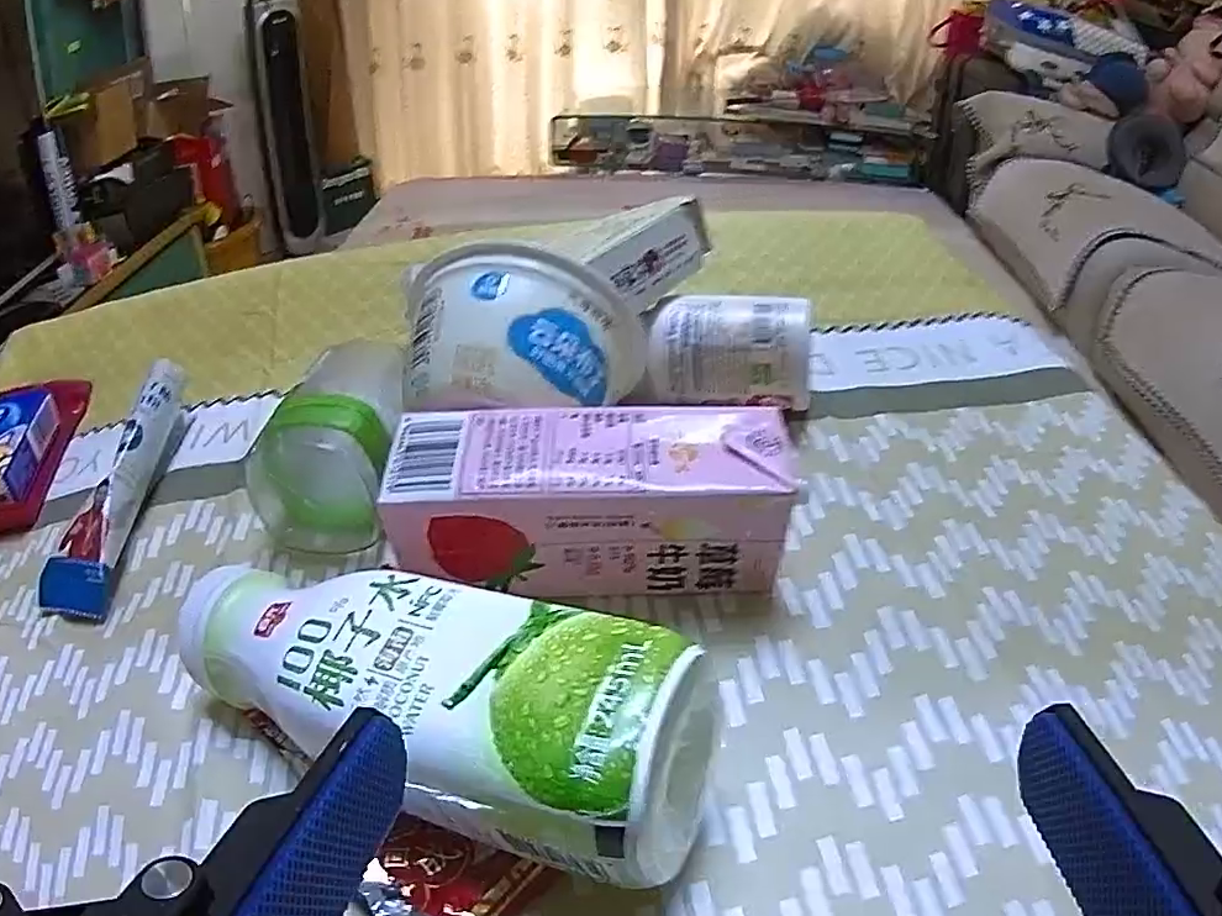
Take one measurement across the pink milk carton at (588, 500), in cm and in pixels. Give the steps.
Real span ≈ 11.8 cm
Endpoints: (379, 505), (796, 497)
Span in pixels = √((796 - 379)² + (505 - 497)²) = 417 px
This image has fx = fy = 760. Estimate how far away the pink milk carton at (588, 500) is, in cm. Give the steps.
Distance = focal length · real span / span in pixels = 760 · 11.8 / 417 = 21.5 cm
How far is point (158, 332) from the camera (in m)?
0.34
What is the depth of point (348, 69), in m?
2.18
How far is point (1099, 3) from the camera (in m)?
1.93
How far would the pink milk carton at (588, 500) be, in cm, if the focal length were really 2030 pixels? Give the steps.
Distance = focal length · real span / span in pixels = 2030 · 11.8 / 417 = 57.4 cm
